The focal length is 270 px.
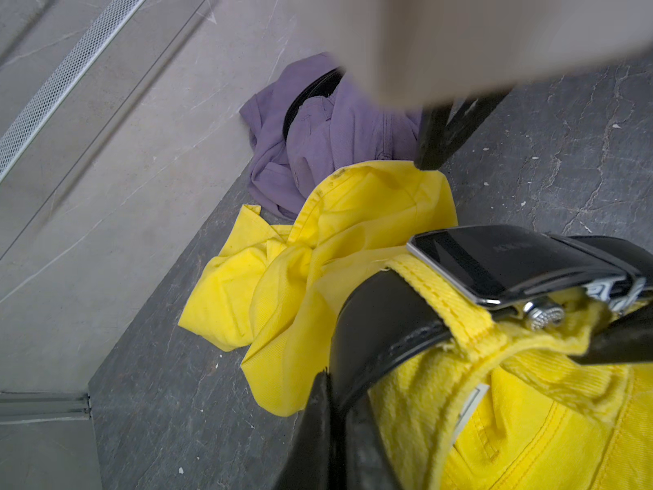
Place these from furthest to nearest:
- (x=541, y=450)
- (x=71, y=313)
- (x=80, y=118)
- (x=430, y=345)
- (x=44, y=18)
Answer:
1. (x=71, y=313)
2. (x=80, y=118)
3. (x=44, y=18)
4. (x=541, y=450)
5. (x=430, y=345)

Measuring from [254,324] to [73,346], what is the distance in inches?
18.90

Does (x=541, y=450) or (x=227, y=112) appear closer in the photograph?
(x=541, y=450)

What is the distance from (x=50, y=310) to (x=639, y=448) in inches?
30.84

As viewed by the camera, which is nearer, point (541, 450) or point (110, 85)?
point (541, 450)

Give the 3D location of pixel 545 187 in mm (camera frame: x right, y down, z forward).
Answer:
(249, -61, 296)

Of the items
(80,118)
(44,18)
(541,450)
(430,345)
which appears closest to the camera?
(430,345)

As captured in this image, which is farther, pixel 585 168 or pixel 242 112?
pixel 242 112

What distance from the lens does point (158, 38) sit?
0.455 m

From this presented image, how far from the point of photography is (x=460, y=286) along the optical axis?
78 millimetres

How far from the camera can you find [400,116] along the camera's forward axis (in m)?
0.336

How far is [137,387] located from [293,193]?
1.437ft

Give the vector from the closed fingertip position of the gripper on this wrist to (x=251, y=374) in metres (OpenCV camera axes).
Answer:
(-0.088, 0.089, 0.221)

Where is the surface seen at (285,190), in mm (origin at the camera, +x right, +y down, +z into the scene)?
(-68, -87, 462)

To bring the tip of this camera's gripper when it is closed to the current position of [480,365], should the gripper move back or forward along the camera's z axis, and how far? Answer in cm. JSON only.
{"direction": "back", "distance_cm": 2.7}

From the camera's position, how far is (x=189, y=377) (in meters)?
0.467

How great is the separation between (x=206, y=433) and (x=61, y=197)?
424mm

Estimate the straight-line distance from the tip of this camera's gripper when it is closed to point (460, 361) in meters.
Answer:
0.043

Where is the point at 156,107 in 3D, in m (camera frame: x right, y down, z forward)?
(-0.301, -0.230, 0.494)

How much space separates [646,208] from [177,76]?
67.0 centimetres

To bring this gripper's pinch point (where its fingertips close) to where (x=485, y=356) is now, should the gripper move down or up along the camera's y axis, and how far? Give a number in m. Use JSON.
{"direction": "up", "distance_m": 0.020}

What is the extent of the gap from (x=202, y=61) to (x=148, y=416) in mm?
588

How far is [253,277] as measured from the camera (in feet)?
1.371

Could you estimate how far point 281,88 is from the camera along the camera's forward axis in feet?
1.834

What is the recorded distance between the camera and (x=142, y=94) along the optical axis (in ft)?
1.554

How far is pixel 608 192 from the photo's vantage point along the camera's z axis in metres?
0.265

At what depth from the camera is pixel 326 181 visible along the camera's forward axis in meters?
0.356
